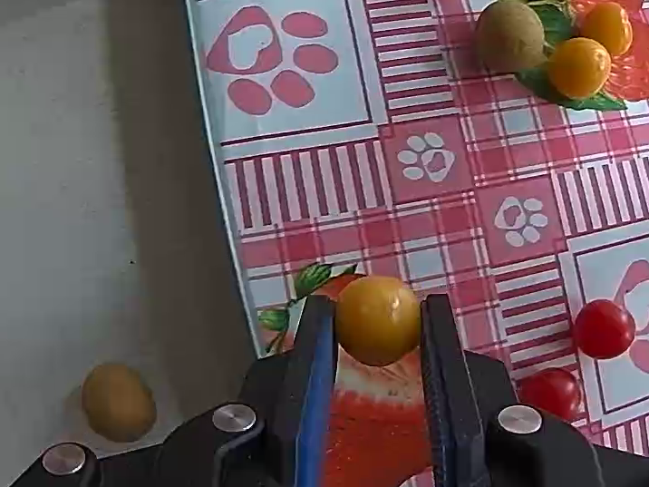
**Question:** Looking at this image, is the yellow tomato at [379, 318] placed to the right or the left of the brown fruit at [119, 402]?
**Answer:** right

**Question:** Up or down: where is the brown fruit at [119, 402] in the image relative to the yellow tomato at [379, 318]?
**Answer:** down

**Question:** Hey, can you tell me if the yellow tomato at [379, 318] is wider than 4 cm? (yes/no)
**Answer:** no

